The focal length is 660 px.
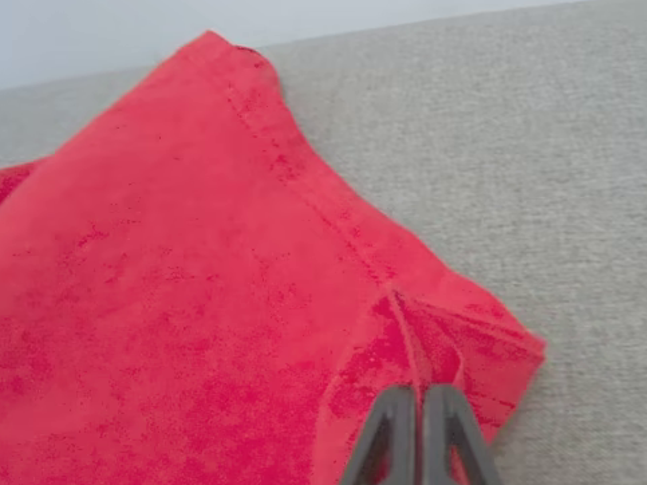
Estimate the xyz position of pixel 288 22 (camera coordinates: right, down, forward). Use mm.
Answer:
(-21, -144, 467)

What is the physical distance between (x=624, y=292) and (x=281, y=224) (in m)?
0.095

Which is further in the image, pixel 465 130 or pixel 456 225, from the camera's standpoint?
pixel 465 130

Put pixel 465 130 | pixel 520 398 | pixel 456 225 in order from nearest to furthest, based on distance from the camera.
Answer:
pixel 520 398 < pixel 456 225 < pixel 465 130

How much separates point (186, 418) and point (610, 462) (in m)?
0.090

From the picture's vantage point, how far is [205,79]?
24.0 centimetres

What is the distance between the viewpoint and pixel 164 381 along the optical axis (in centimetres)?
14.9

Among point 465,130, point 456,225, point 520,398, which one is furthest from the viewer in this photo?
point 465,130

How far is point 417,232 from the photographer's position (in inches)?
7.46

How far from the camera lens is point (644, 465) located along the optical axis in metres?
0.122

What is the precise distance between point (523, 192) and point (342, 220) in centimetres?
5.4

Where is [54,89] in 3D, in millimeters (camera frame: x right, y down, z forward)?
(-125, -71, 346)

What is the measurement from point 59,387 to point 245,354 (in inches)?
1.52

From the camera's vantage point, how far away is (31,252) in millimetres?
167

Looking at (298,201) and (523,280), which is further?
(298,201)

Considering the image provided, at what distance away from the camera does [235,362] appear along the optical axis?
15.3 cm

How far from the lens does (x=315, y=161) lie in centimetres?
21.9

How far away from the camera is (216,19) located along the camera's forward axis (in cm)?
47.6

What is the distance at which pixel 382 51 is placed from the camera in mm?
291

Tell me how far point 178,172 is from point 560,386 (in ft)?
0.405

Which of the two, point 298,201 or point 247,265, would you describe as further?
point 298,201

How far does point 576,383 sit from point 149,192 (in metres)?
0.125

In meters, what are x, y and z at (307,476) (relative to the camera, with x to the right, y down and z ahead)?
(-0.003, 0.046, 0.128)
